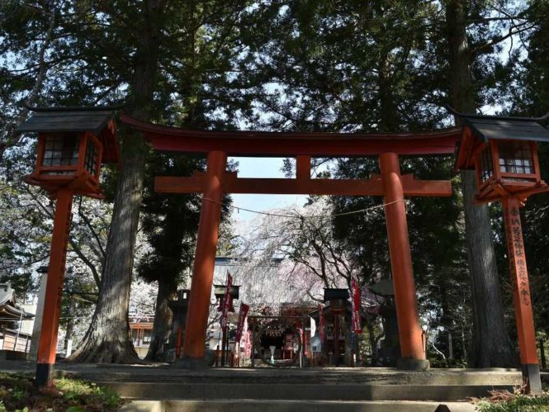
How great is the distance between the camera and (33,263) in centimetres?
1838

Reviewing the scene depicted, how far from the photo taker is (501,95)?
1046cm

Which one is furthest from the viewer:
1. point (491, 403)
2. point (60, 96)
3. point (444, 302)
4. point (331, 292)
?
point (444, 302)

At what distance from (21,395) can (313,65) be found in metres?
9.95

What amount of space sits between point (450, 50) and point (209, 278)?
284 inches

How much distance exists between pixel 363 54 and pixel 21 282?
15544 mm

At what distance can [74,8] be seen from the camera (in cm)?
1033

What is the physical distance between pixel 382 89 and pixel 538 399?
8558 millimetres

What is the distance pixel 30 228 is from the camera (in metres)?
18.2

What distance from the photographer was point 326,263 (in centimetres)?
2163

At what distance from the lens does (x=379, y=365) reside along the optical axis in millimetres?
12642

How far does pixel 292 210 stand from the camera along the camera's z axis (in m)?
20.9

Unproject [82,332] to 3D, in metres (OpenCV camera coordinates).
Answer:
(-11.39, 7.49, 28.45)

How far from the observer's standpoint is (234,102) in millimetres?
12614

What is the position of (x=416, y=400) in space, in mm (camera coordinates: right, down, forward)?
(1650, 2254, 5462)

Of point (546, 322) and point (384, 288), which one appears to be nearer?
point (384, 288)

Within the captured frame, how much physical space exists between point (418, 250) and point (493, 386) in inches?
320

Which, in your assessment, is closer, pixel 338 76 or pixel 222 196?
pixel 222 196

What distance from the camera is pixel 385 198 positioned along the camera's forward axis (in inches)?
346

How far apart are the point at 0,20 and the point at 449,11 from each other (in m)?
9.05

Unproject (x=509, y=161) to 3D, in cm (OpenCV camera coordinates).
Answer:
(309, -59, 614)

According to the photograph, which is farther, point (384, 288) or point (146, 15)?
point (384, 288)

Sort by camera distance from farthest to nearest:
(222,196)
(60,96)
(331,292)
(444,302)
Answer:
(444,302)
(331,292)
(60,96)
(222,196)
